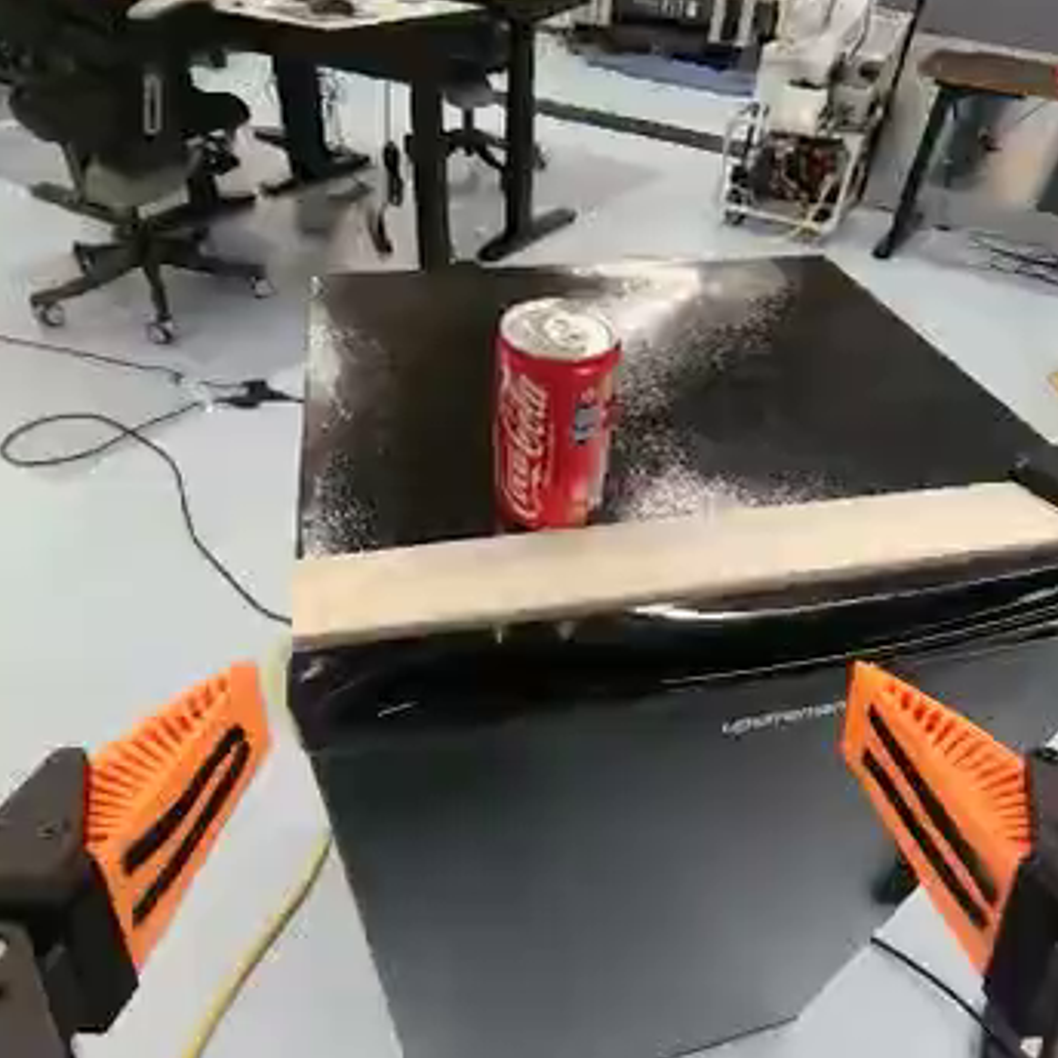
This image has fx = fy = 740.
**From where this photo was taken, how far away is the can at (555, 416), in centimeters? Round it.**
36 centimeters, roughly.

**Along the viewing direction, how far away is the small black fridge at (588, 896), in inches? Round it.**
Depth: 19 inches.

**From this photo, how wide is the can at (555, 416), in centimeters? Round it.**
roughly 6 centimeters

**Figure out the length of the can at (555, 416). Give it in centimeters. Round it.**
I'd guess 12 centimeters.

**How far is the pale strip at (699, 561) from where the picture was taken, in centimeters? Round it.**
Roughly 38 centimeters from the viewpoint.

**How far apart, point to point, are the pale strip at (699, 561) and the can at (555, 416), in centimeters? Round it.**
Straight line: 11 centimeters.

